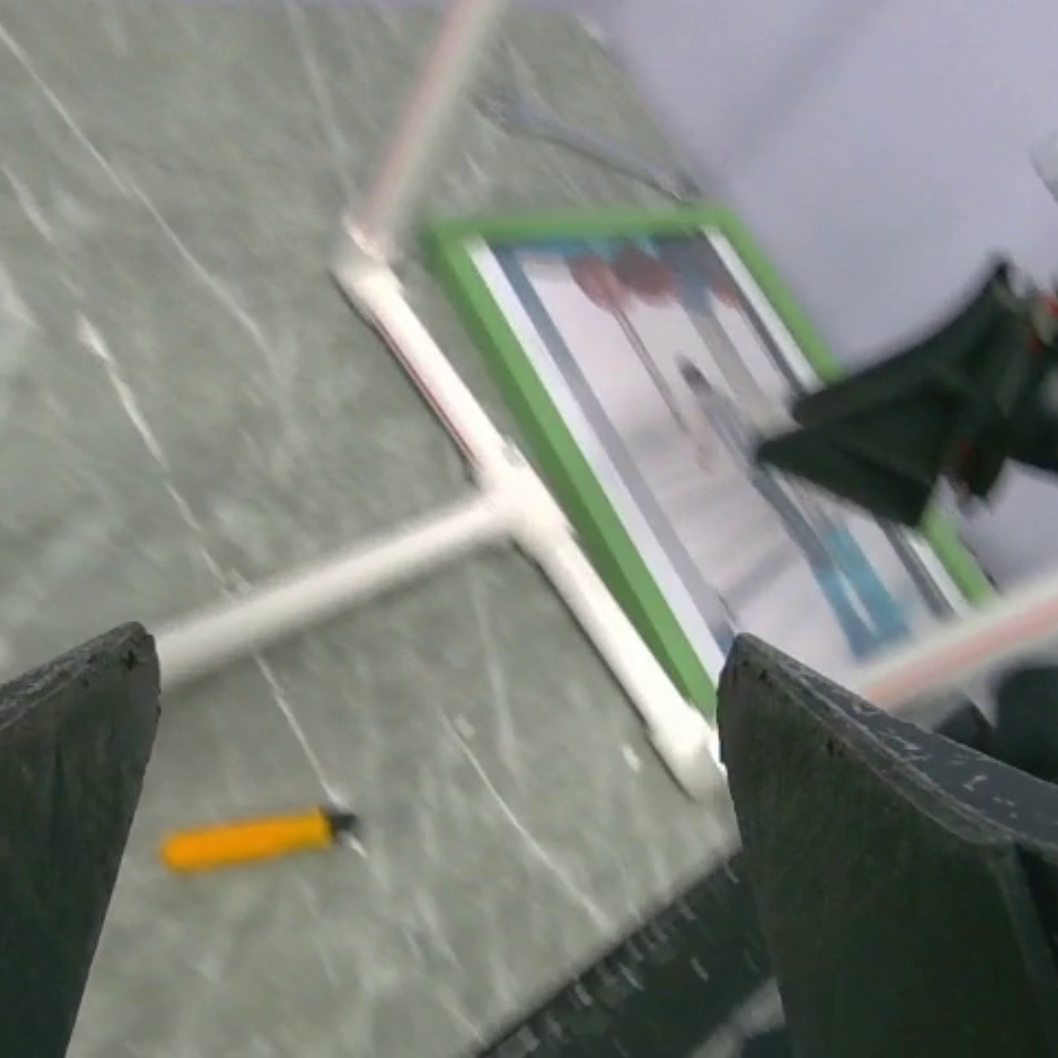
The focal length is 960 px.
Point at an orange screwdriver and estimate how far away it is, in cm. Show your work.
Position in the image: (274, 836)
Edge pixels: (162, 856), (357, 822)
Size in pixels = √((357 − 162)² + (856 − 822)²) = 198 px
Real size ≈ 8.9 cm
Depth = focal length × real size / size in pixels = 960 × 8.9 / 198 = 43.2 cm
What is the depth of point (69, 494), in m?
0.479
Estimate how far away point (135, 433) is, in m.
0.512
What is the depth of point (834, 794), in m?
0.101
